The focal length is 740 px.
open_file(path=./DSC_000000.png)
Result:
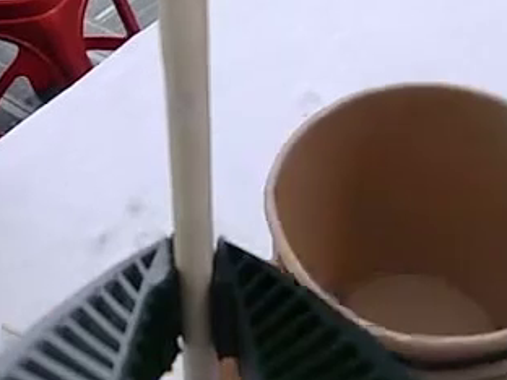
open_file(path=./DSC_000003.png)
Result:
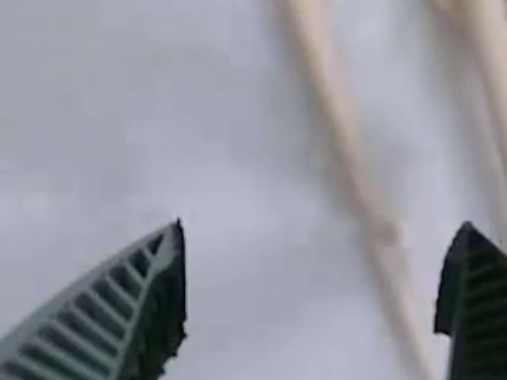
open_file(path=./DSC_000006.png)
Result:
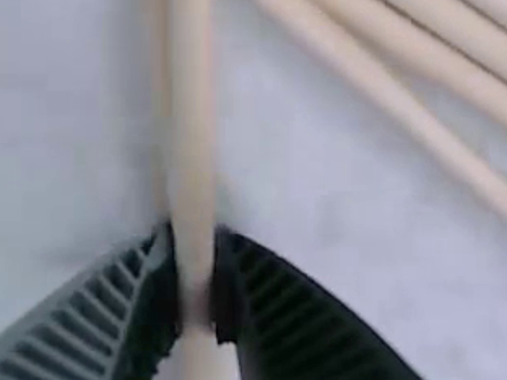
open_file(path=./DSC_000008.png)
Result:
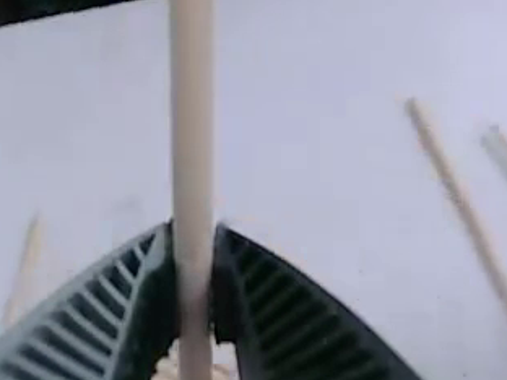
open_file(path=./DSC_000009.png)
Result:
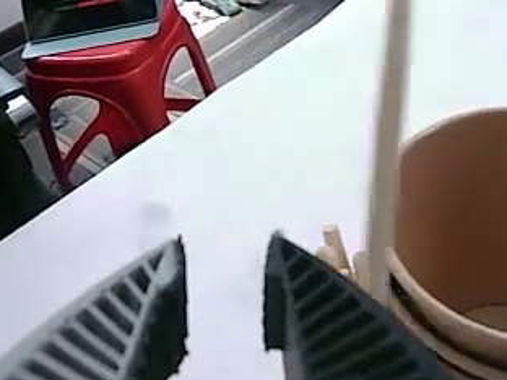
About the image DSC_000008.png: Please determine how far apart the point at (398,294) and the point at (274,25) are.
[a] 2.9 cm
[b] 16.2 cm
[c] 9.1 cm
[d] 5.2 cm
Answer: b
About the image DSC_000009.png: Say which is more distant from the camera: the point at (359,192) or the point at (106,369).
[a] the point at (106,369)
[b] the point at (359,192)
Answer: b
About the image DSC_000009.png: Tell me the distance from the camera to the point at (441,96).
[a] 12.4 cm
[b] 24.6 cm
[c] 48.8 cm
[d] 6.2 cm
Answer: c
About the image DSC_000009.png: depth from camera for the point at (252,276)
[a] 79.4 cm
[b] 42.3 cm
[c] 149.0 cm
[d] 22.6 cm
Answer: b
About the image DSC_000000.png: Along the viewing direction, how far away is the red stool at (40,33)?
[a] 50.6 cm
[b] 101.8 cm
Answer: b
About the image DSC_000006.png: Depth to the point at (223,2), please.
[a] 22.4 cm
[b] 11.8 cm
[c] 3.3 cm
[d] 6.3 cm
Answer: b
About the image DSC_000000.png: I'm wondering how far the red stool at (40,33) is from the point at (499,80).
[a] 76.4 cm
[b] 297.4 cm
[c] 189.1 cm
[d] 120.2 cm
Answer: a
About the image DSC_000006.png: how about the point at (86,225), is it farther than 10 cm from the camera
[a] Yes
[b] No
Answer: a
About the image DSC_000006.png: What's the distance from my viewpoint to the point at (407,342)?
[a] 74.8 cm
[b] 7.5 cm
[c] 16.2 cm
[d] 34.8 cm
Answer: c
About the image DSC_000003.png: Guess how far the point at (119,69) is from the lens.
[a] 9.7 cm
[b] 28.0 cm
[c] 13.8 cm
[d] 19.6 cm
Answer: c
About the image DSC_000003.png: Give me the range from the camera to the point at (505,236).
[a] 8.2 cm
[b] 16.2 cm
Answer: b
